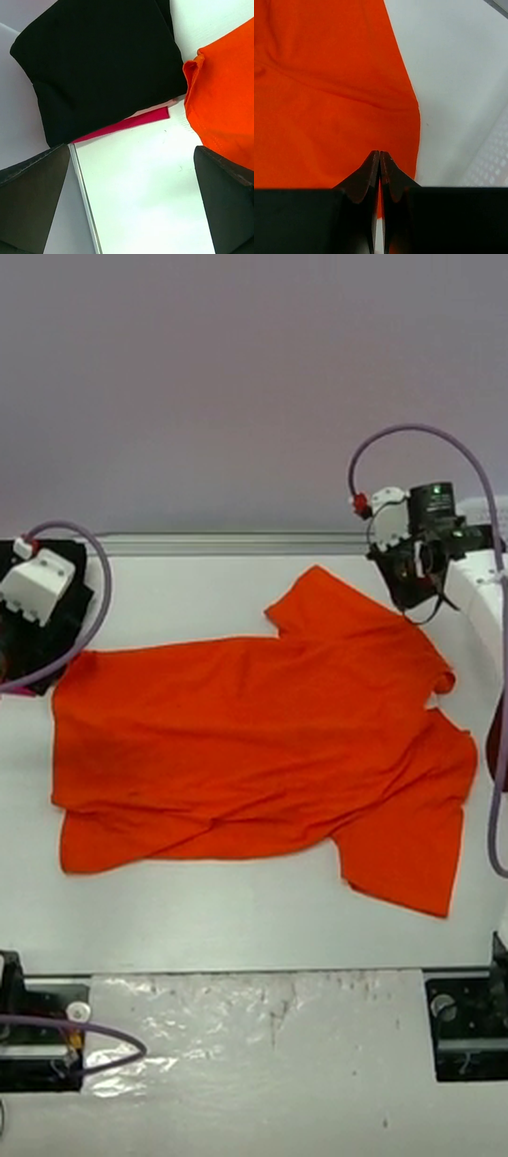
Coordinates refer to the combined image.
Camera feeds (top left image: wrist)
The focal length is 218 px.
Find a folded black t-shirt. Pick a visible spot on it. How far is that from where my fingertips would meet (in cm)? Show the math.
Where the fingertips would meet: pixel (131, 149), depth ≈ 14.9 cm
Folded black t-shirt: pixel (97, 60), depth ≈ 34.0 cm
Forward = object depth - fingertip depth = 34.0 - 14.9 = 19.1 cm
Right of the fingertips ≈ -6.0 cm
Down from the fingertips ≈ -11.8 cm
Straight-line distance = √(forward² + right² + down²) = √(19.1² + (-6.0)² + (-11.8)²) = 23.2 cm
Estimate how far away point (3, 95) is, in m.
0.416
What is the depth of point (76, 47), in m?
0.351
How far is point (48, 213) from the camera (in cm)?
11.7
